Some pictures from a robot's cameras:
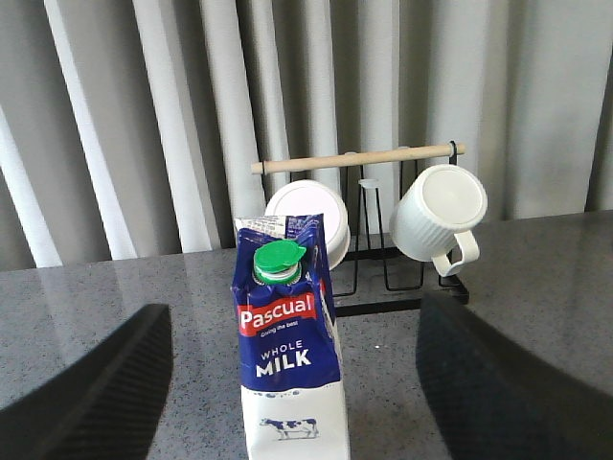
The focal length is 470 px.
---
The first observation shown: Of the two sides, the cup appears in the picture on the right.
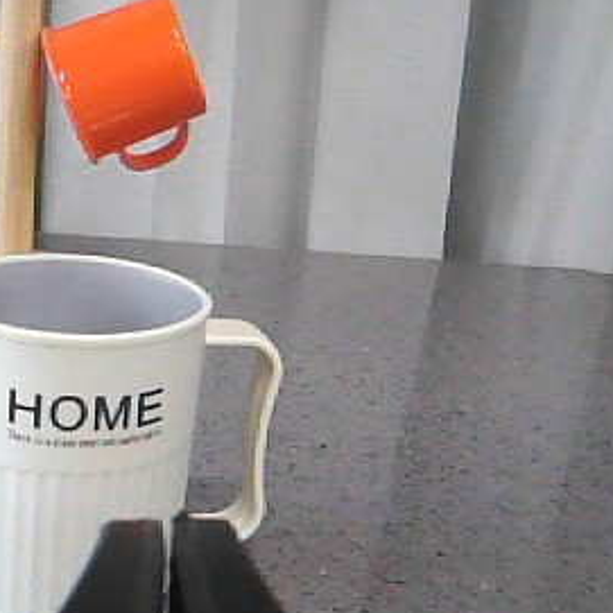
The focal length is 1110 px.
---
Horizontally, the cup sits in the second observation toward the left.
